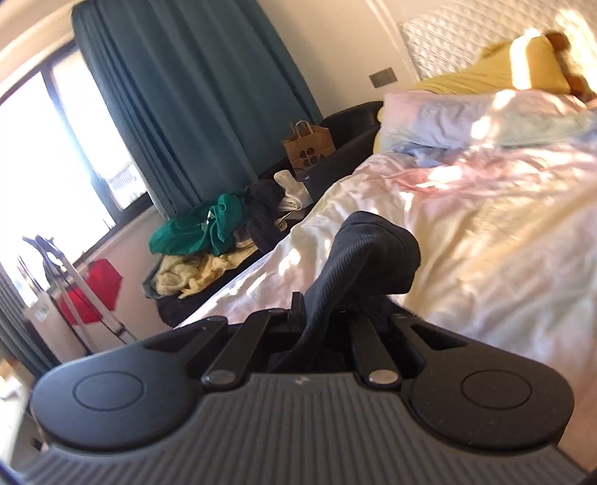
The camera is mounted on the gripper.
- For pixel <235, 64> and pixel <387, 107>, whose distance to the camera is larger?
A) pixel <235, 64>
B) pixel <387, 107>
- A
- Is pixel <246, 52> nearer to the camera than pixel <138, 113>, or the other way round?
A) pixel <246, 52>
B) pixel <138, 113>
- B
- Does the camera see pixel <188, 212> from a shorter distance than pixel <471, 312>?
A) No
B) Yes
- A
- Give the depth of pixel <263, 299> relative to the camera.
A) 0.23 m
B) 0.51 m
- B
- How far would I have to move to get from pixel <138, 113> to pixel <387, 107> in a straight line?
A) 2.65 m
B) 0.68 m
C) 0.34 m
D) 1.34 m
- D
